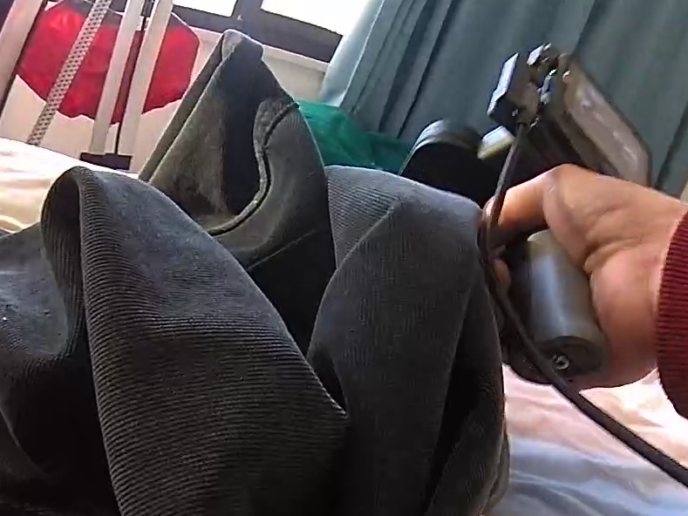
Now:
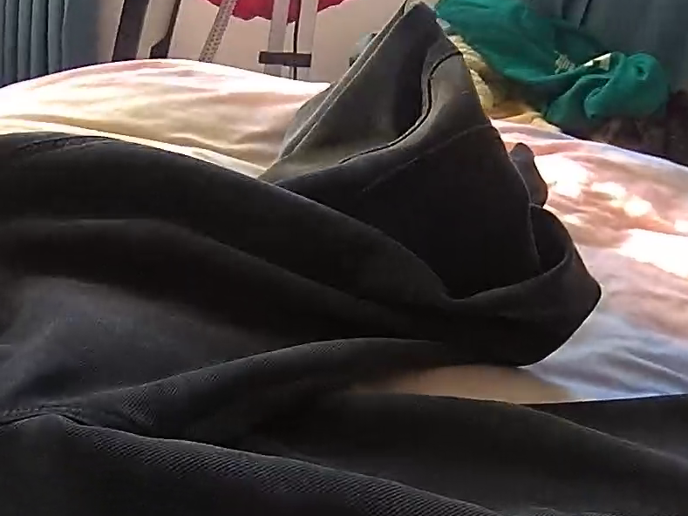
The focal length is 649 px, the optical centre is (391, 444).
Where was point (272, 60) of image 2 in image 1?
[92, 160]
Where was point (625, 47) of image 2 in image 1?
hidden
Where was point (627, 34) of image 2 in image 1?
hidden
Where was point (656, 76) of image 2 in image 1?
hidden
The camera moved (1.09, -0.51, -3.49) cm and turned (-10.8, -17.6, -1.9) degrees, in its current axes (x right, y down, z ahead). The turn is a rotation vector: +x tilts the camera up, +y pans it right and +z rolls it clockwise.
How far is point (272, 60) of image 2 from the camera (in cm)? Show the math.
Match in image 1: (92, 160)
Lens distortion: too large to triangulate
Depth ≈ 112.4 cm
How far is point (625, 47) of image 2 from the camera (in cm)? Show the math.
Match in image 1: hidden, so can't triangulate
Depth ≈ 142.2 cm
